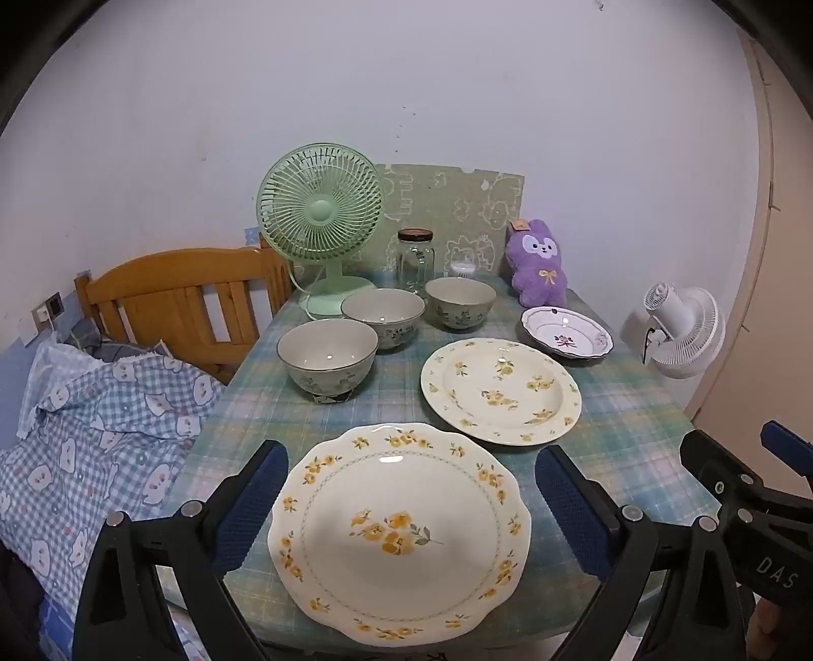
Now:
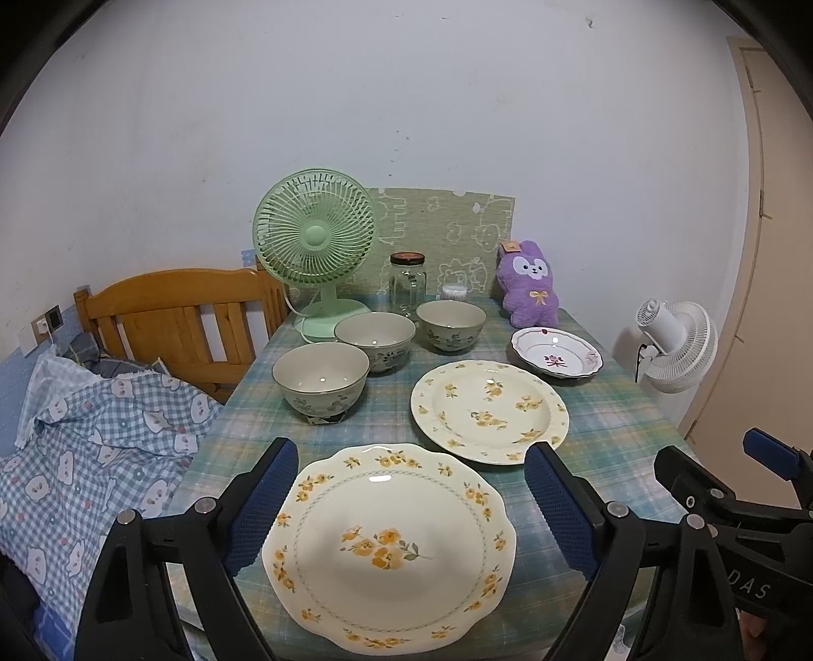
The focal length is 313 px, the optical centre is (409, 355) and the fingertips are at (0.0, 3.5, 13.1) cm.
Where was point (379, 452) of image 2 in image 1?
[389, 432]
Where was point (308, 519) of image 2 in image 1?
[315, 502]
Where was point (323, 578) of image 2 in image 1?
[332, 565]
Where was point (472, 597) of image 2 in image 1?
[487, 584]
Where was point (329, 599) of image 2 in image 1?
[338, 587]
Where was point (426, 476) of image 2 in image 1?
[437, 457]
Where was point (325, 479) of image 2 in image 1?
[333, 461]
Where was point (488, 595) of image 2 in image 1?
[503, 582]
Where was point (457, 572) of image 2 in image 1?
[470, 558]
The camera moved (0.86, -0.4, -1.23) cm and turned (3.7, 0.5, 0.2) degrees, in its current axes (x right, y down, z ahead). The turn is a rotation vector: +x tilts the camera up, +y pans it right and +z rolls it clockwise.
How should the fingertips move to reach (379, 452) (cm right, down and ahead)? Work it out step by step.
In image 1: (389, 432)
Lens distortion: small
With the camera's turn undone = (389, 432) rotated by (-3.7, -0.5, -0.2) degrees = (386, 454)
Parallax in x = 386 - 379 = 7 px, too small to triangulate
Depth ≈ 31.7 cm
Right of the camera ≈ -3.2 cm
Down from the camera ≈ 10.3 cm
Offset = (right, down, depth) - fingertips = (-3.2, 10.3, 31.7) - (0.0, 3.5, 13.1) = (-3.2, 6.8, 18.6) cm
Is that point where the fingertips would close? no
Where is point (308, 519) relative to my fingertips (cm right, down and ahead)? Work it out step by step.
In image 1: (315, 502)
Lens distortion: too large to triangulate
Depth ≈ 25.5 cm
Right of the camera ≈ -9.6 cm
Down from the camera ≈ 15.4 cm
Offset = (right, down, depth) - fingertips = (-9.6, 15.4, 25.5) - (0.0, 3.5, 13.1) = (-9.6, 11.9, 12.4) cm
Is that point where the fingertips would close? no
